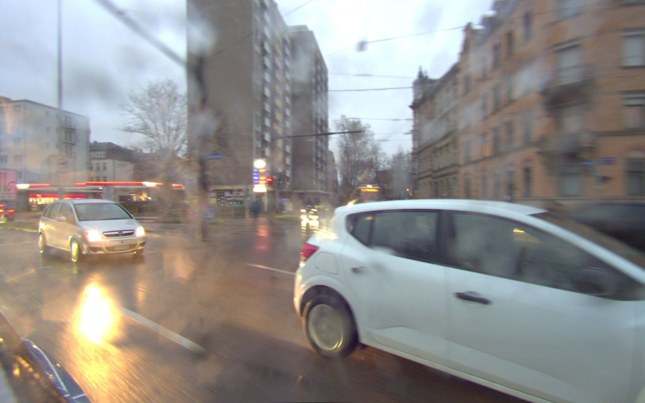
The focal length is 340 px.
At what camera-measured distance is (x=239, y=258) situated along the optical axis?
39.6 ft

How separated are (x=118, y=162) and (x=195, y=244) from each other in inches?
436

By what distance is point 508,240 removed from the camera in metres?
2.32

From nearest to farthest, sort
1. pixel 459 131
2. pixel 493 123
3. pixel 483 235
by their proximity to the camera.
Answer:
1. pixel 483 235
2. pixel 493 123
3. pixel 459 131

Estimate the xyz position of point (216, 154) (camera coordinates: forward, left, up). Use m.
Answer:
(12.01, 3.63, 1.58)

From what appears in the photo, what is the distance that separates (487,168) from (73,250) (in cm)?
2938

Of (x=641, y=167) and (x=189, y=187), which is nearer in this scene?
(x=641, y=167)

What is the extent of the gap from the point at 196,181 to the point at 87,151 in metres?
9.91

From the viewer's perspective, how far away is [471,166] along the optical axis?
106ft

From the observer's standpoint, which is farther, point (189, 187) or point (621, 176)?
point (189, 187)

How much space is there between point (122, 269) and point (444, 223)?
30.5 feet

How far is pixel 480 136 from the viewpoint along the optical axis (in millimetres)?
30307

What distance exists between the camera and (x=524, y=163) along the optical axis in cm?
2297

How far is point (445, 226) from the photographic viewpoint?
2.60m

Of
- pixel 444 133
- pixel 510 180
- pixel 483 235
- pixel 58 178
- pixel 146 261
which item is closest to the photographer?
pixel 483 235

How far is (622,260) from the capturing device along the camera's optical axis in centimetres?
272

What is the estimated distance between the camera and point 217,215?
40.2 ft

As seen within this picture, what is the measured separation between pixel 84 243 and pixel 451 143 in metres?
37.0

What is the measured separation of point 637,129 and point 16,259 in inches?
1514

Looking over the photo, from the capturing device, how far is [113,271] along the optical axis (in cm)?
905

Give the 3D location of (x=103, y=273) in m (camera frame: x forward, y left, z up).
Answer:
(8.95, 5.72, -1.90)

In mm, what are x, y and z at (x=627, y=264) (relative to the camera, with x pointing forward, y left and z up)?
(2522, -2333, -465)
